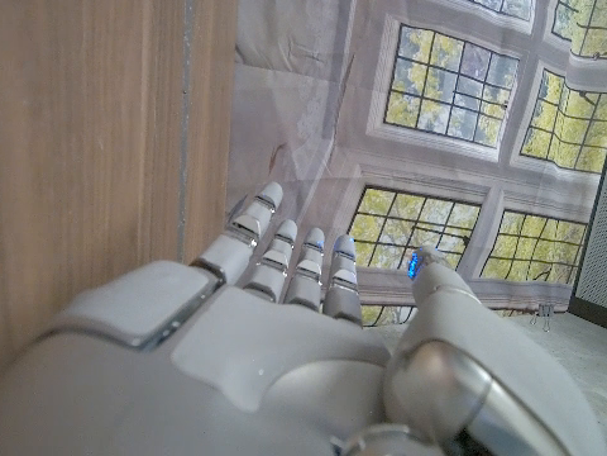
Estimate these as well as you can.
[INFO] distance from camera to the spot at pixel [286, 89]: 21 inches.
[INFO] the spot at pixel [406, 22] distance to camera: 20 inches.
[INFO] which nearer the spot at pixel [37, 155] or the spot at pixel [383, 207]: The spot at pixel [37, 155].
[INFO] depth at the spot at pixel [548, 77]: 23 inches.
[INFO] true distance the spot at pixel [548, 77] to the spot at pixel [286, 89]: 22 inches.
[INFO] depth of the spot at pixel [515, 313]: 27 inches.
